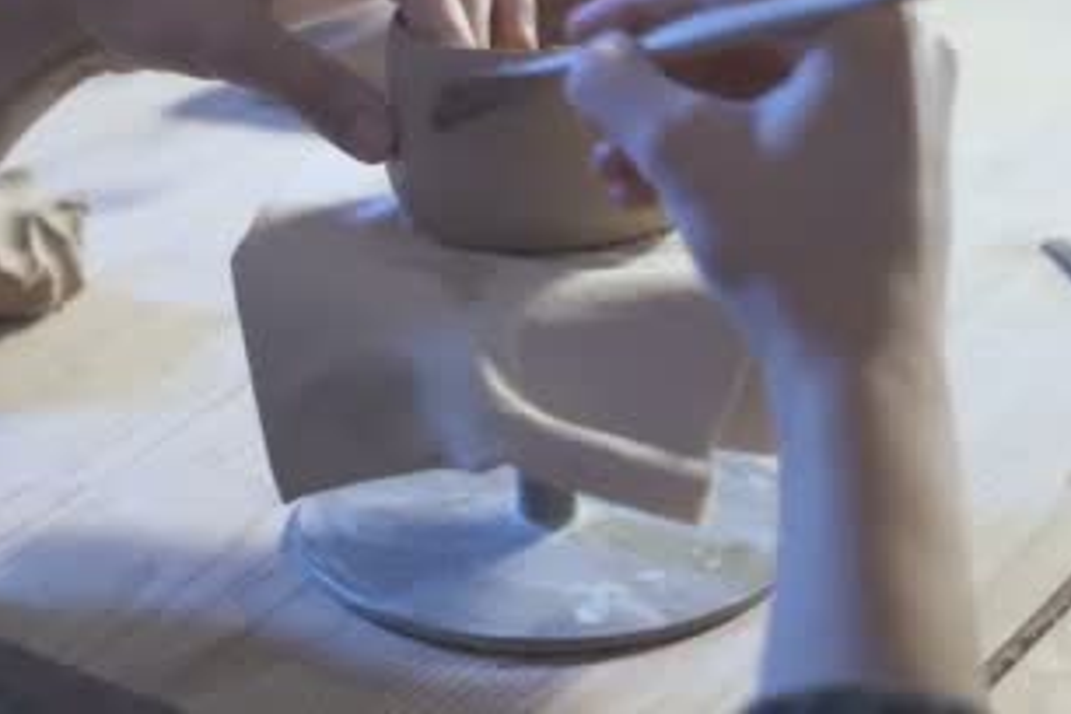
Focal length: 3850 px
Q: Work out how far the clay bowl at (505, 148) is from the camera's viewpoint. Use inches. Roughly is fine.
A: 48 in
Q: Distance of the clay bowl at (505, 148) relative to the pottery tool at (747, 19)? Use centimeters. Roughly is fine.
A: 13 cm
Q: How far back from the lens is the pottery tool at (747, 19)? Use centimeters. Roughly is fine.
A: 113 cm
